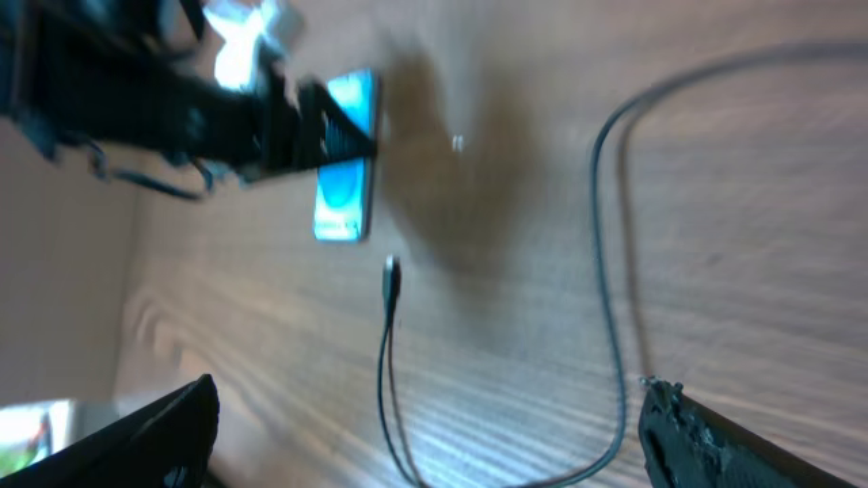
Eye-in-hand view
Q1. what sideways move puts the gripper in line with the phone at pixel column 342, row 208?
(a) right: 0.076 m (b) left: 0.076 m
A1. (b) left: 0.076 m

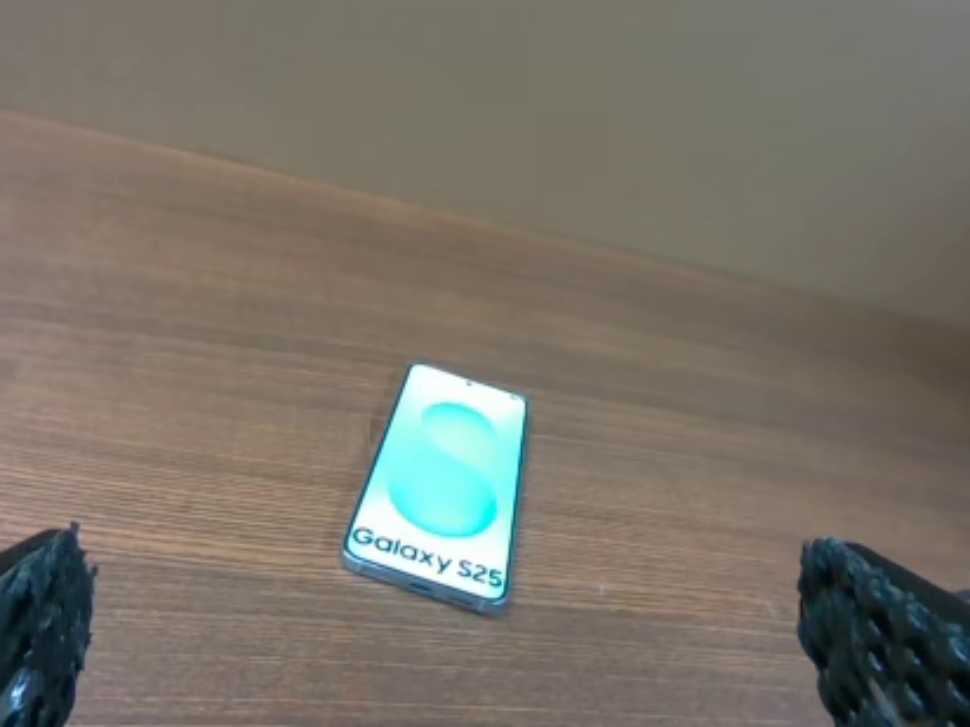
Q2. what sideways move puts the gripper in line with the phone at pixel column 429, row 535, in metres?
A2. Left: 0.013 m

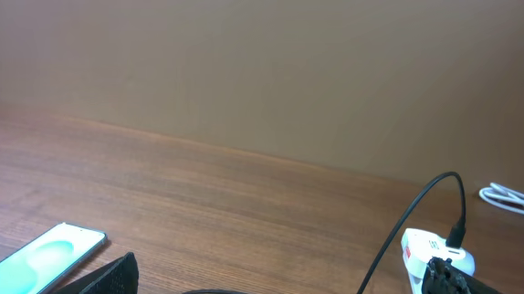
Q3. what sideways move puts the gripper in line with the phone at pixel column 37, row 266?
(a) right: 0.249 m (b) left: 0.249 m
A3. (b) left: 0.249 m

